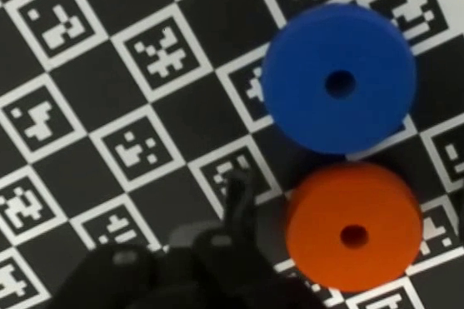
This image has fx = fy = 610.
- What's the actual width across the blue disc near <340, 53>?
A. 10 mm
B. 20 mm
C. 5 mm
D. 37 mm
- D.
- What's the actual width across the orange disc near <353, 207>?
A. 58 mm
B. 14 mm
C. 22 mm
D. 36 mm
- D.
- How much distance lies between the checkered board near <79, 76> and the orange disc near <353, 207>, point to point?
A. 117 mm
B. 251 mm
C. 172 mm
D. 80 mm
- D.
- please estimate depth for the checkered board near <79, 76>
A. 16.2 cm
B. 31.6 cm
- A.
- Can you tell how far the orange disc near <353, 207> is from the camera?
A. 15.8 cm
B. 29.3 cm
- A.
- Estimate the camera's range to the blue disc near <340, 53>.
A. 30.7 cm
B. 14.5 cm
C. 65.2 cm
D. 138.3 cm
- B.
